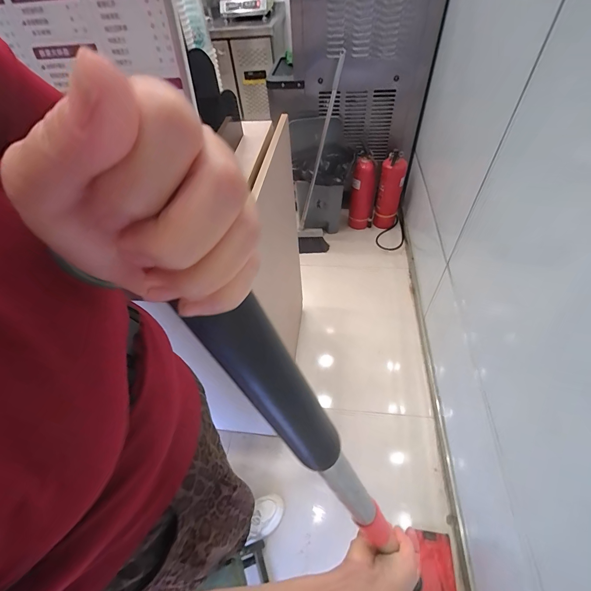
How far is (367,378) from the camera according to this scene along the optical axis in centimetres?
130.1

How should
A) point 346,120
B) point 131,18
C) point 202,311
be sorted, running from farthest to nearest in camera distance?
point 346,120 > point 131,18 > point 202,311

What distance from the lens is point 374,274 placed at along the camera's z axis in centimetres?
156.0

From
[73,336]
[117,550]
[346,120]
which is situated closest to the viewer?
[73,336]

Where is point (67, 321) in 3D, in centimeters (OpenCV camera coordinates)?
(-13.7, 1.6, 18.3)

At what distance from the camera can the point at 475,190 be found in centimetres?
161.5

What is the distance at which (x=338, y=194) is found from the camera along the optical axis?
5.108 feet

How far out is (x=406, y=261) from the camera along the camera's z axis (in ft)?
5.148

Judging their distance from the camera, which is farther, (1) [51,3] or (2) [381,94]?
(2) [381,94]

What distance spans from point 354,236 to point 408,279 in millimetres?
427

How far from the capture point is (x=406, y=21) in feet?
4.050

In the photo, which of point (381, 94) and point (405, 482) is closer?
point (405, 482)

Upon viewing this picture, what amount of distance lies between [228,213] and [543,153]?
1.558 meters

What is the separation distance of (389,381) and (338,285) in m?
0.527

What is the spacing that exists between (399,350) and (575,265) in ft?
2.969

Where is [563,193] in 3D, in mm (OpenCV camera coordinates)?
(1116, -425, 1272)

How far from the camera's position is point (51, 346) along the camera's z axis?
172mm

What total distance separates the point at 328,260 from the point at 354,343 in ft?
1.637

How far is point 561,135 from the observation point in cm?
106.7

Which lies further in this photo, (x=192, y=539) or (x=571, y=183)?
(x=571, y=183)

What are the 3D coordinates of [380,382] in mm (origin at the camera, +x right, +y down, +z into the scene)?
(353, 362, 1267)

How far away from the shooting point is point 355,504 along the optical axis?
26.5cm

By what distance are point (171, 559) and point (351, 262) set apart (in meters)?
1.444
